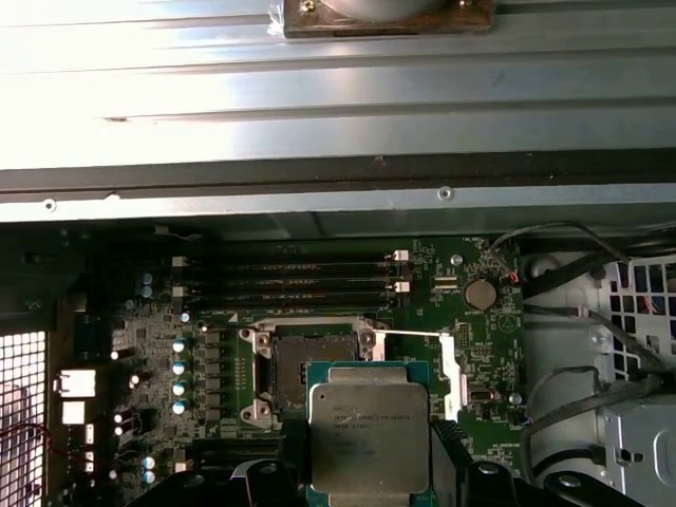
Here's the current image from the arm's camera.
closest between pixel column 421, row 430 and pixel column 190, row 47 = pixel column 421, row 430
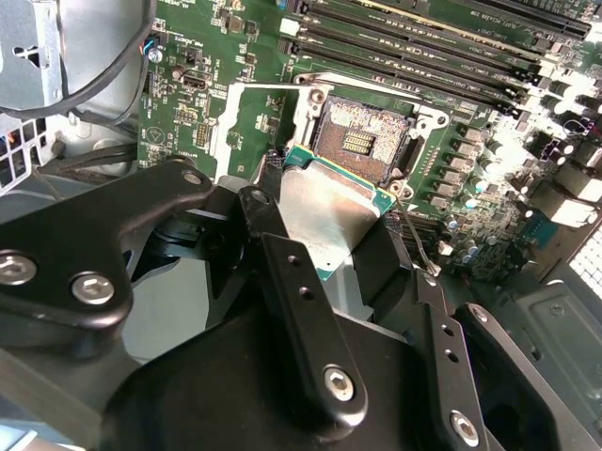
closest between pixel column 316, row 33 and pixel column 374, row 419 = pixel column 374, row 419
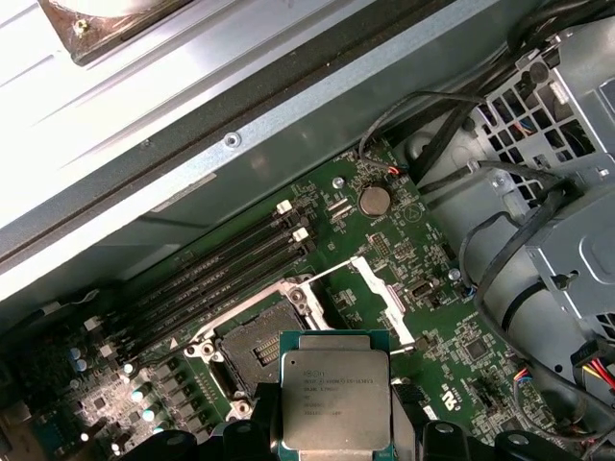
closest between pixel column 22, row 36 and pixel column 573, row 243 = pixel column 573, row 243
